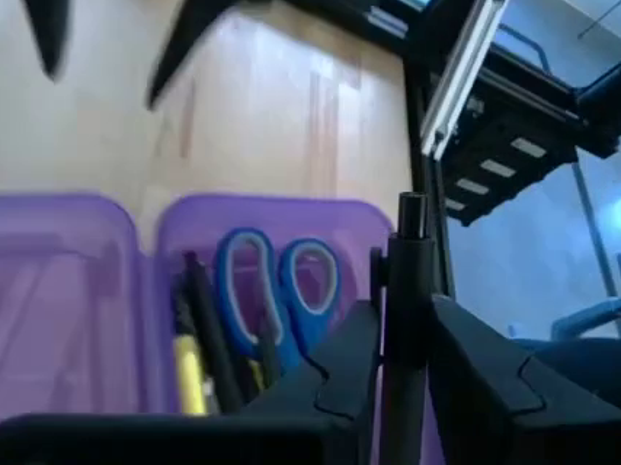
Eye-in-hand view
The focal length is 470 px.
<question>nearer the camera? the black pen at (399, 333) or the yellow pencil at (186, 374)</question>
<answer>The black pen.</answer>
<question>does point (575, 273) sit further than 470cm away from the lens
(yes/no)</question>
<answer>No.</answer>
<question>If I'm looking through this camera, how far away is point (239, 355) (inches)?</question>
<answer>9.3in.</answer>
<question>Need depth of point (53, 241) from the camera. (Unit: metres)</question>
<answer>0.237m.</answer>
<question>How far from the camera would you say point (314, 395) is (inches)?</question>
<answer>2.5in.</answer>
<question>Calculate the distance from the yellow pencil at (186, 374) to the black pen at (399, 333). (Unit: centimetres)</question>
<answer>15.5cm.</answer>
